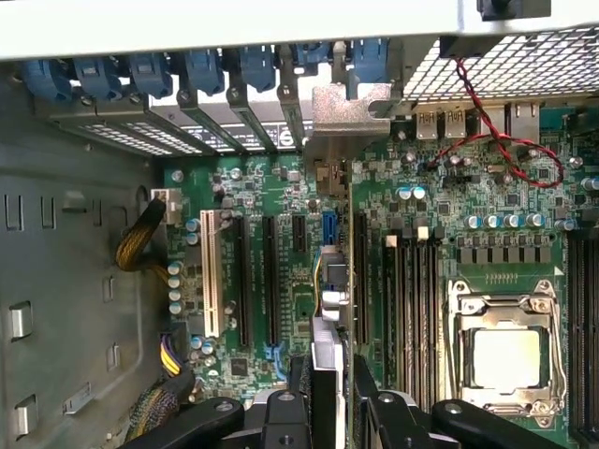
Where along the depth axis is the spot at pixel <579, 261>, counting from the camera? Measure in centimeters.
24.2 centimeters
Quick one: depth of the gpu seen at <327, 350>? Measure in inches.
5.2 inches
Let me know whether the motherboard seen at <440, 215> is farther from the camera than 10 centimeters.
Yes
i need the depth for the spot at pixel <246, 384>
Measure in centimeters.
26.2 centimeters
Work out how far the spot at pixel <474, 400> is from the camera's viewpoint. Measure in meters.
0.249 meters
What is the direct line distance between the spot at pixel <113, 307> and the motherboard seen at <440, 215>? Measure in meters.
0.213 meters
